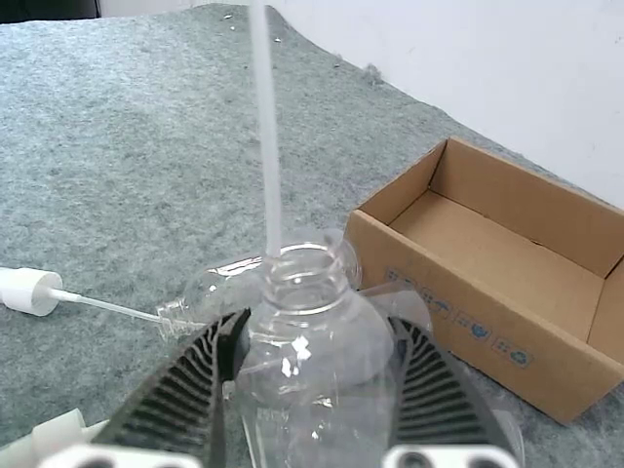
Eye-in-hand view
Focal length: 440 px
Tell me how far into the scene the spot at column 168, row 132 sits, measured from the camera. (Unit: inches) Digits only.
15.2
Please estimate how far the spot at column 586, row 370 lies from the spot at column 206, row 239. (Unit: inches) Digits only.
9.0
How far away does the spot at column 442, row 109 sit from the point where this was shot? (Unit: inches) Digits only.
20.4
